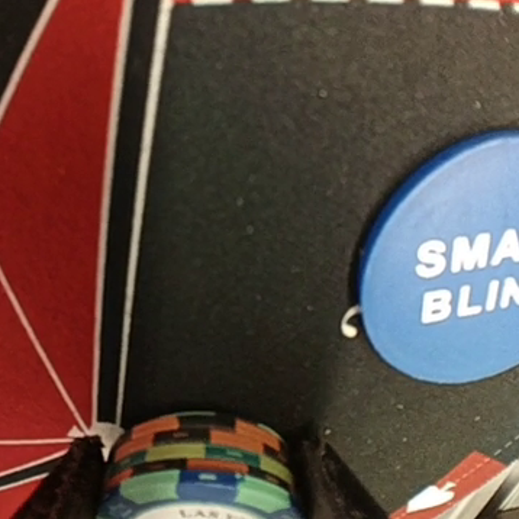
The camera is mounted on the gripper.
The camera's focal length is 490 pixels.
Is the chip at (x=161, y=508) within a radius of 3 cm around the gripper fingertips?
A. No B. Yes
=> B
